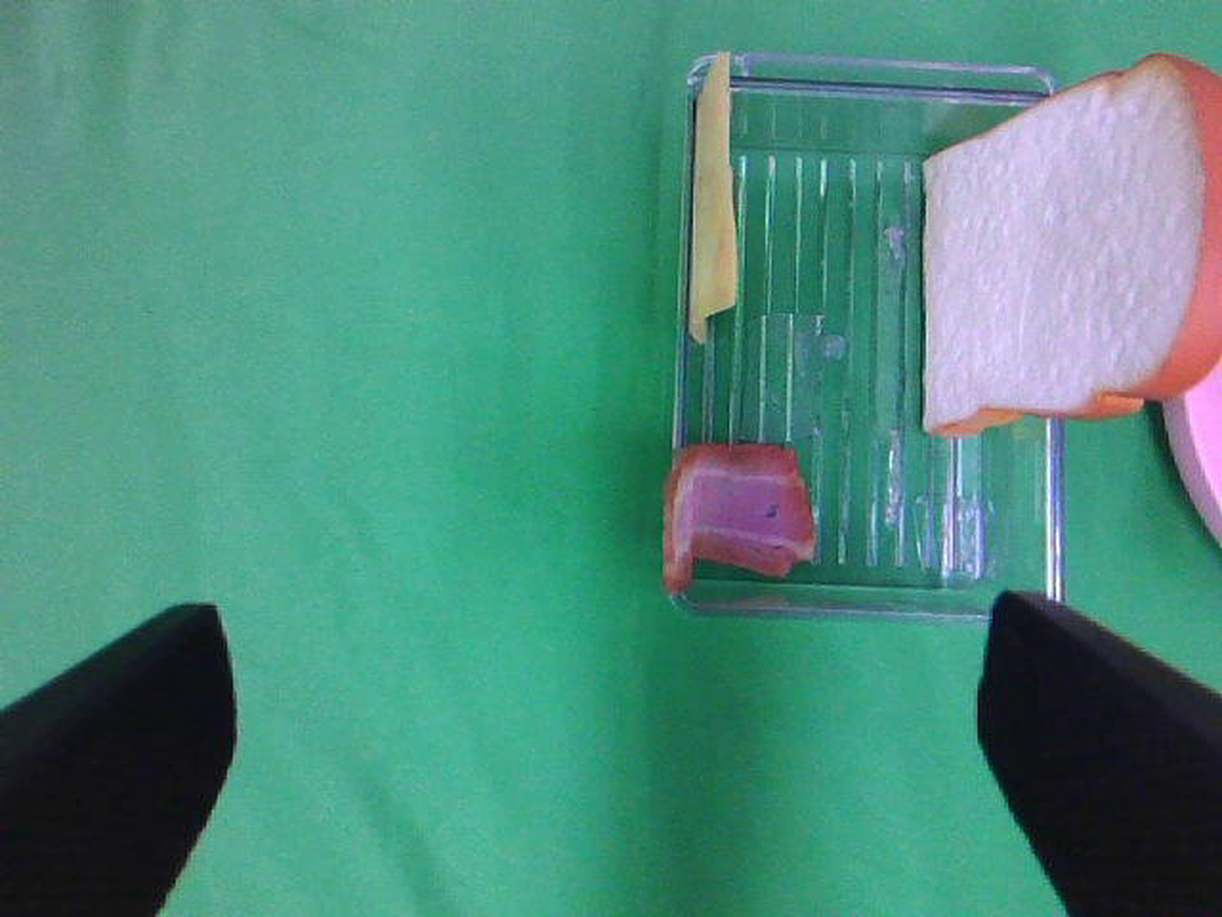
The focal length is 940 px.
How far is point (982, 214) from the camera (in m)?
0.34
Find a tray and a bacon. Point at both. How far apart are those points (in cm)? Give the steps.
Tray: pixel (936, 524), depth ≈ 37.3 cm
Bacon: pixel (736, 497), depth ≈ 36.6 cm
Difference in the image plane ≈ 8.1 cm
Depth difference = 37.3 − 36.6 = 0.7 cm
Total distance = √(difference in the image plane² + depth difference²) = √(8.1² + 0.7²) = 8.1 cm
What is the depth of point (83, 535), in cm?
35.8
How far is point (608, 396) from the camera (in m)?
0.37
